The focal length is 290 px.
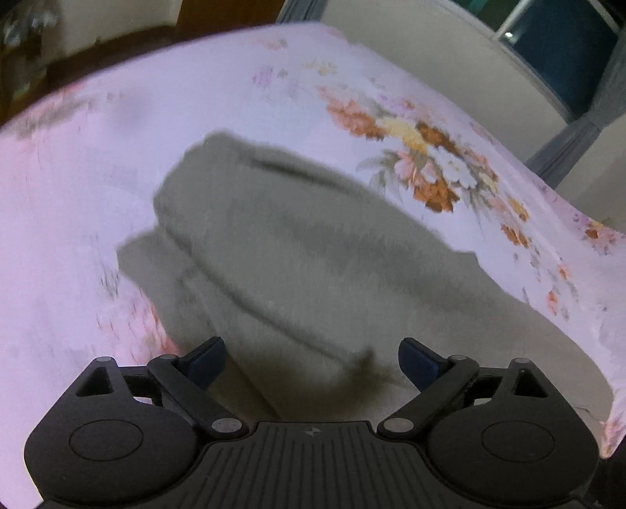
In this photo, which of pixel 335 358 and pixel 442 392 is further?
pixel 335 358

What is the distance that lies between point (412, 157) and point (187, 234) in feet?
1.280

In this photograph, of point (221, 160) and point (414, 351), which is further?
point (221, 160)

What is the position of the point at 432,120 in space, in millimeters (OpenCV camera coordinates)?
(308, -399, 651)

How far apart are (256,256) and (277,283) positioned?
0.028 metres

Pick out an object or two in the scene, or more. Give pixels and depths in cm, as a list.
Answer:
- bed (98, 169): 19.9 cm

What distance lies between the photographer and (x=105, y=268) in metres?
0.171

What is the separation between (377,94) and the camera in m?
0.576

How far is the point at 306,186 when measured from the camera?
0.932 feet

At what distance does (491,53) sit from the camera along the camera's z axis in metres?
1.169

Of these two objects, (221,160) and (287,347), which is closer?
(287,347)

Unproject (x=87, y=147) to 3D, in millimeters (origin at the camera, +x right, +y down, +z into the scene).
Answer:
(-225, -122, 201)

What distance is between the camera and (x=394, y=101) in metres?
0.606

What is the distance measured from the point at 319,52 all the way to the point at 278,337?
743mm

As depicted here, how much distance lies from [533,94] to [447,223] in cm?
183.4

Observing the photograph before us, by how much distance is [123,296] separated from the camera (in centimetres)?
16.9

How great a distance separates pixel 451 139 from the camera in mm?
620

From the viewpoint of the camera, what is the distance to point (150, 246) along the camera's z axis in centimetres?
19.2
